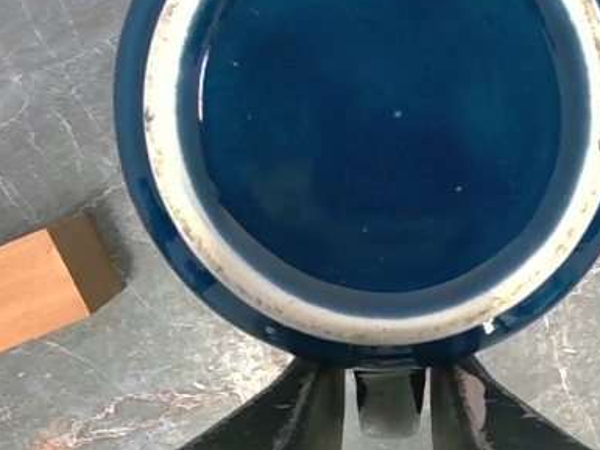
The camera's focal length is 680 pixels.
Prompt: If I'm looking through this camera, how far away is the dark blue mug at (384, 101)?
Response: about 10.2 cm

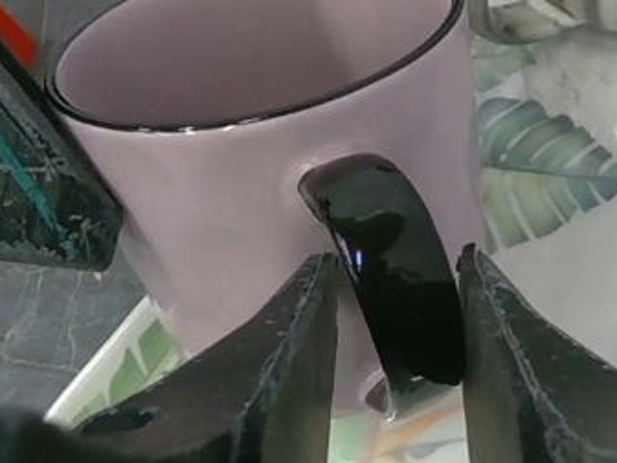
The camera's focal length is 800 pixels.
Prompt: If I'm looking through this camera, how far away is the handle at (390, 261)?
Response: about 12.9 cm

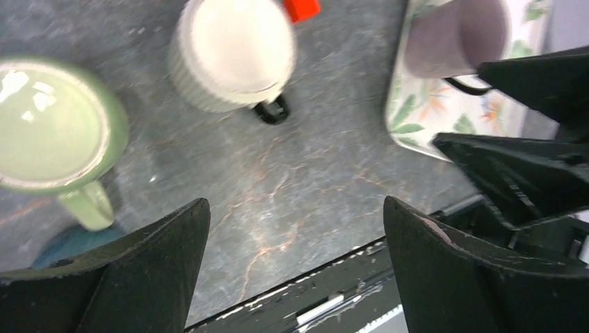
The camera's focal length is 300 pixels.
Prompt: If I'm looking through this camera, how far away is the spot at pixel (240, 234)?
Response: about 32.6 cm

